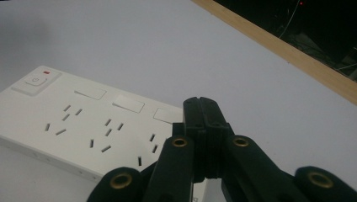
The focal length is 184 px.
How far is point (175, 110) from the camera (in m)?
0.18
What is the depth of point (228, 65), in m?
0.28
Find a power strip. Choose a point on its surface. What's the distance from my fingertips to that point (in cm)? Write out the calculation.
Where the fingertips would meet: at (192, 111), depth ≈ 11.2 cm
Power strip: at (84, 122), depth ≈ 16.6 cm
Forward = object depth - fingertip depth = 16.6 - 11.2 = 5.4 cm
Right of the fingertips ≈ -9.4 cm
Down from the fingertips ≈ 1.3 cm
Straight-line distance = √(forward² + right² + down²) = √(5.4² + (-9.4)² + 1.3²) = 10.9 cm
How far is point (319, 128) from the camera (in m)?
0.22
